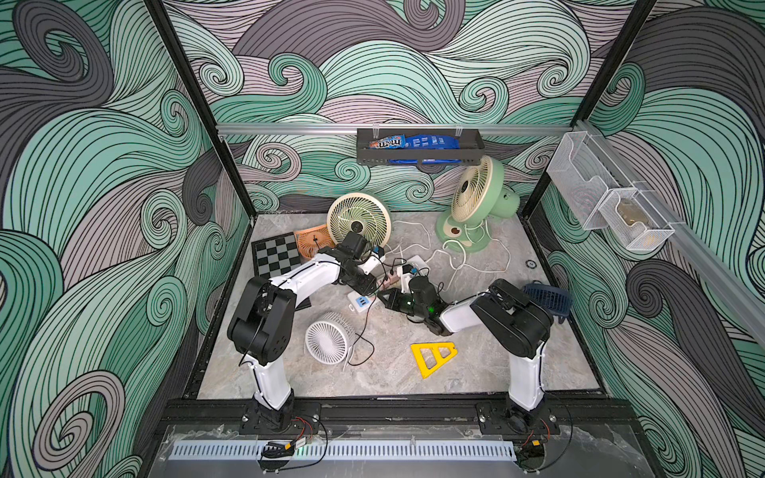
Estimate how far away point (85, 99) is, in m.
0.569
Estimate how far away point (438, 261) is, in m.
1.073
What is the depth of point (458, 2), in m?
0.728
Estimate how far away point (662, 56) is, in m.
0.696
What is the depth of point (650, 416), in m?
0.722
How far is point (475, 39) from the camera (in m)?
0.792
